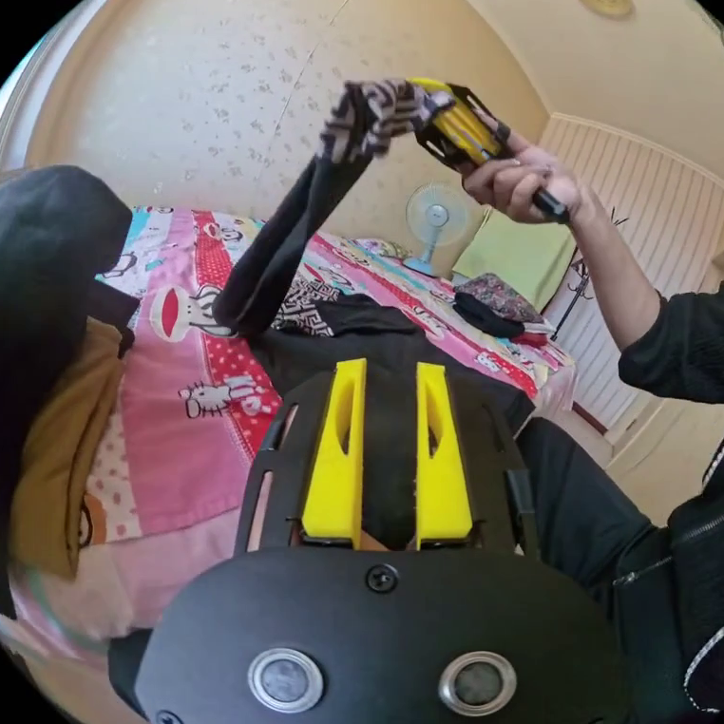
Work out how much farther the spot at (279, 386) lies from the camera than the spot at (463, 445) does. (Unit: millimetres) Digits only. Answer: 266
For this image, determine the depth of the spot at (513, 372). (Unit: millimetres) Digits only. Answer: 661
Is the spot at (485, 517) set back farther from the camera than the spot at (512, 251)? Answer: No
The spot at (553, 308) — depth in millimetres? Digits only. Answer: 2110
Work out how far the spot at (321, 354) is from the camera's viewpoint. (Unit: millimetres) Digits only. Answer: 435
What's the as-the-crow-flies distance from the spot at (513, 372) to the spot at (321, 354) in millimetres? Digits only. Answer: 533
